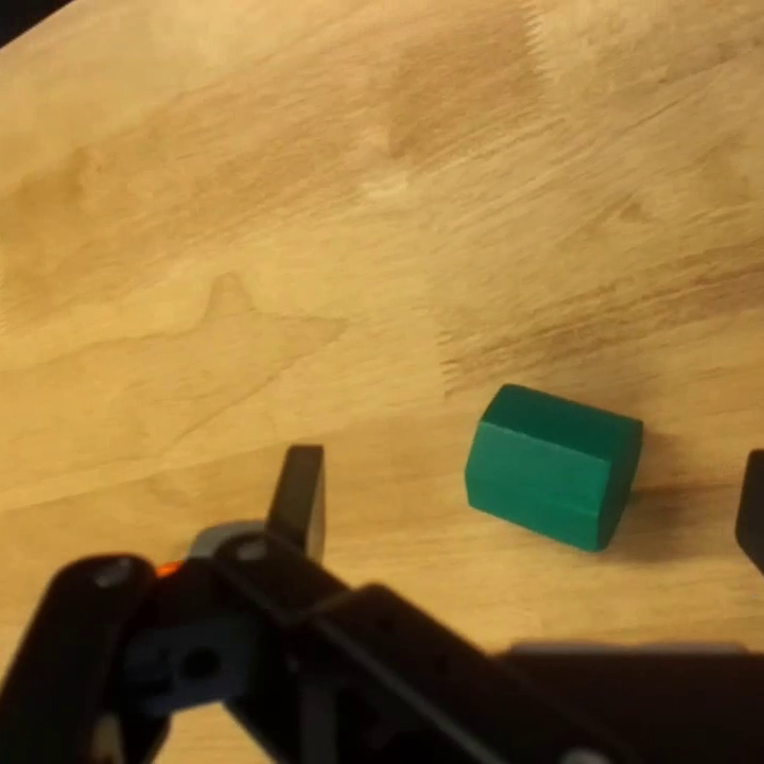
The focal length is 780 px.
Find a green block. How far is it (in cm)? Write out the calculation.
Location: (555, 452)
Opposite edges: (533, 529), (570, 401)
Size in pixels = sqrt((570 - 533)^2 + (529 - 401)^2) = 133 px
True size: about 3.6 cm
Distance = focal length * true size / size in pixels = 780 * 3.6 / 133 = 21.1 cm
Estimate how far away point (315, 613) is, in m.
0.093
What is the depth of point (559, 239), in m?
0.243
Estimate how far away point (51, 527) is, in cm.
34.5
